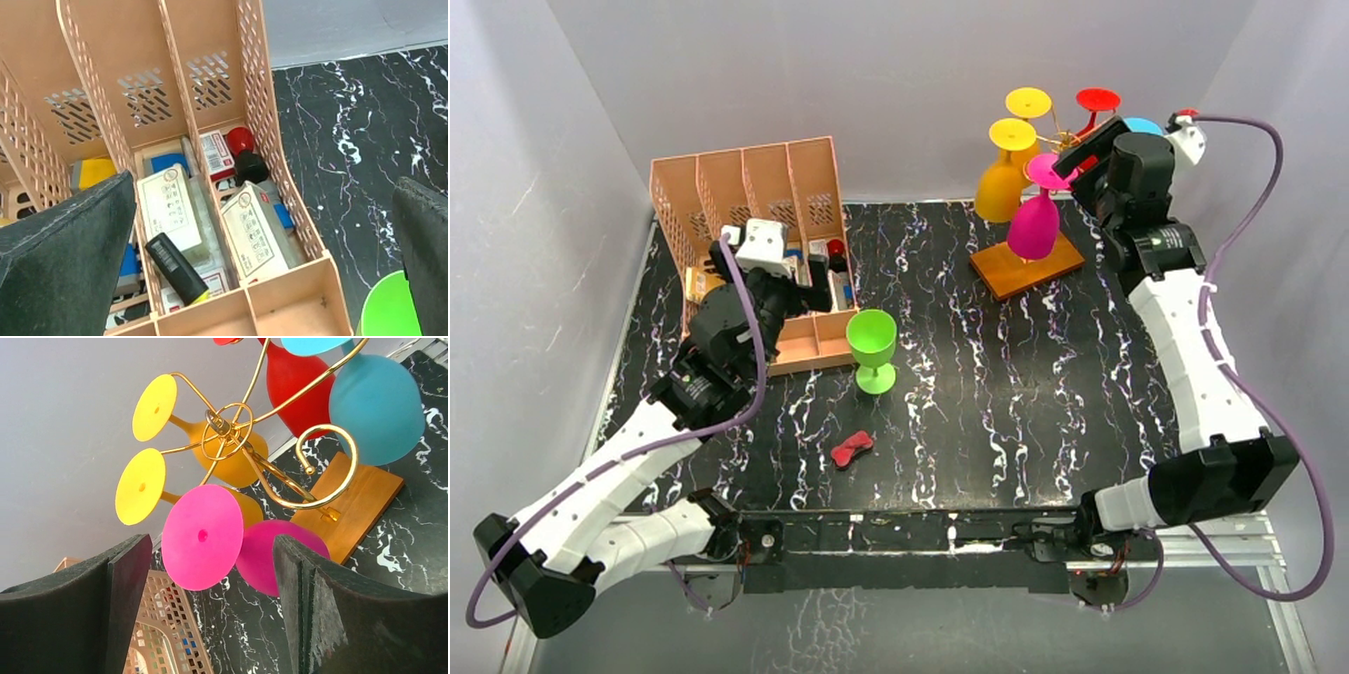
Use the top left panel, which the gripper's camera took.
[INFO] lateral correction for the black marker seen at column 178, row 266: left
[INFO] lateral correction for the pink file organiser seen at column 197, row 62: left
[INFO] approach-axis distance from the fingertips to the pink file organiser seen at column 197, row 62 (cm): 31.0
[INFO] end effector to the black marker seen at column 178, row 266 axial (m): 0.092
